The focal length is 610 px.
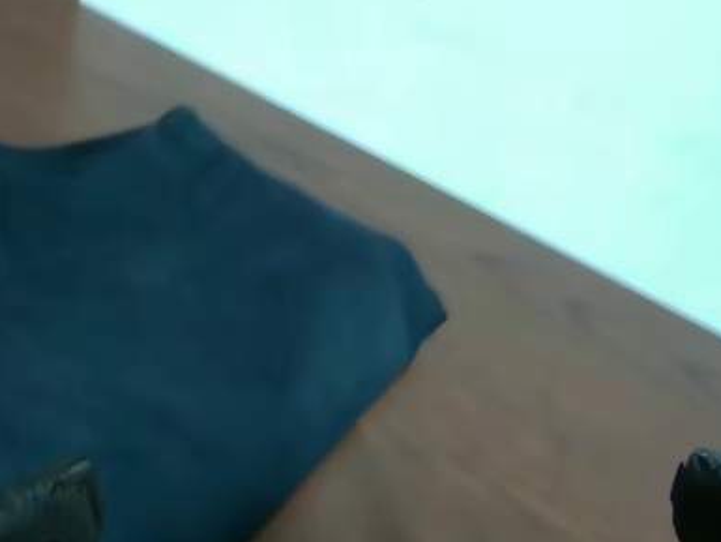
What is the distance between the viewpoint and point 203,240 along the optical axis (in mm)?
356

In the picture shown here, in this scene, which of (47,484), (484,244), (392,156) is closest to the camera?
(47,484)

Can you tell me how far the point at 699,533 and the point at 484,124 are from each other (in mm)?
534

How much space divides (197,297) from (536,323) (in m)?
0.28

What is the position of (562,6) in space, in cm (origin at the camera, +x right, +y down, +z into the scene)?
(17.6, -23.0, 51.8)

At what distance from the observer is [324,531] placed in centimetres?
27.5

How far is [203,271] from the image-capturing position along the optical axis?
13.03 inches

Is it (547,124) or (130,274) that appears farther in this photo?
(547,124)

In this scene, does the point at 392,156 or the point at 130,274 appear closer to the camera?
the point at 130,274

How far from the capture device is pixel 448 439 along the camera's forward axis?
0.35 meters

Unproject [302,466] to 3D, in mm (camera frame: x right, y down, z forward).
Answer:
(-25, 85, 268)

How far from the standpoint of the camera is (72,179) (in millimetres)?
370

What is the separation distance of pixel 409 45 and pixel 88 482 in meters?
0.55

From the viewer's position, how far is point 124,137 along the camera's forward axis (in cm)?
42.6

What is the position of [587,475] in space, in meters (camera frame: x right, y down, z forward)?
(0.138, 0.124, 0.362)

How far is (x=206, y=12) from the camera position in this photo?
25.07 inches

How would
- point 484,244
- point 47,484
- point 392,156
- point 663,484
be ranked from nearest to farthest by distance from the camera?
1. point 47,484
2. point 663,484
3. point 484,244
4. point 392,156

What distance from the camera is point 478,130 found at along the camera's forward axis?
1.929ft

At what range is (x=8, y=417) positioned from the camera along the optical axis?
231 mm

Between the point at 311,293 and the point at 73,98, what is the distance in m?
0.32

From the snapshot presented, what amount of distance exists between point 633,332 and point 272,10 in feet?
1.52

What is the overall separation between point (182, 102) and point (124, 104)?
0.193 feet

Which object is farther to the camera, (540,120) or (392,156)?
(392,156)
